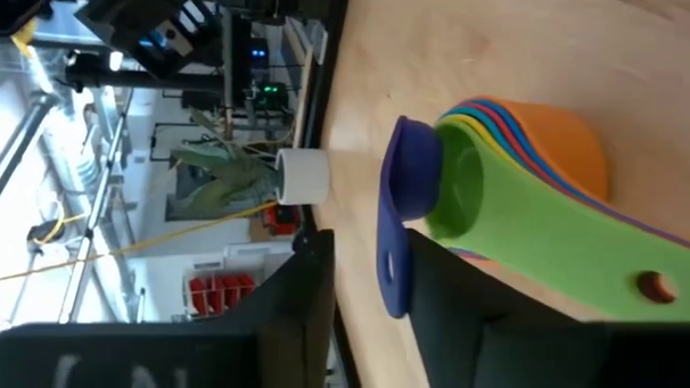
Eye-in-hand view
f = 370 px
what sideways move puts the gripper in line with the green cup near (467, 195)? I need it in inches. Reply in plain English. Centering the tool tip on the green cup near (467, 195) calls for a sideways translation of 2.2 inches right.
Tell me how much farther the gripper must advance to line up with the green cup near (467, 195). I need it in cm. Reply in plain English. Moving straight along its axis, the tool tip reaches the level of the green cup near (467, 195) after 7.8 centimetres.
